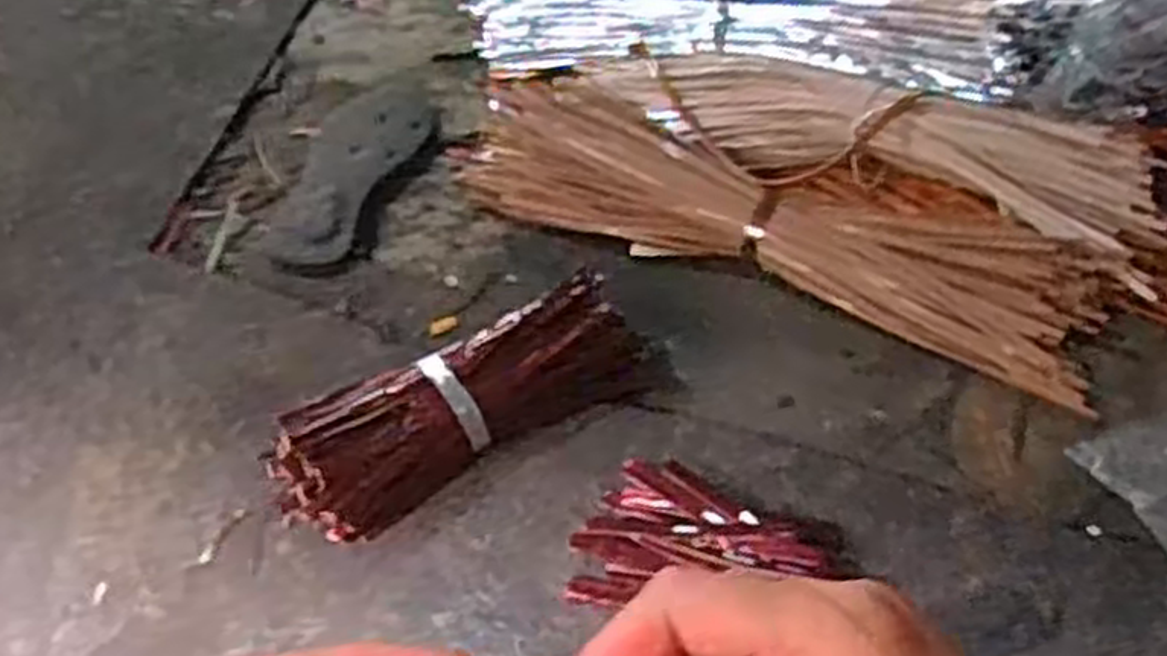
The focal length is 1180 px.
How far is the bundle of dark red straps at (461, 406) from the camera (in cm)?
82.1
